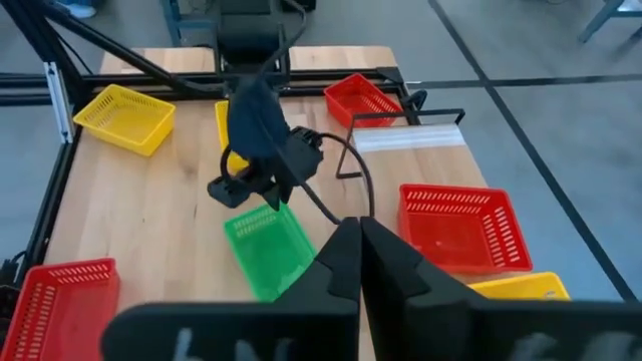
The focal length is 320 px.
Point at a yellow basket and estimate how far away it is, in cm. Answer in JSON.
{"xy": [125, 118], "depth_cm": 67.9}
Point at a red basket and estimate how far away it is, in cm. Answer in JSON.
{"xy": [457, 221], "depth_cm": 48.3}
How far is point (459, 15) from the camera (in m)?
2.590
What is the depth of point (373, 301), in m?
0.080
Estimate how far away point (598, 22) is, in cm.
255.5
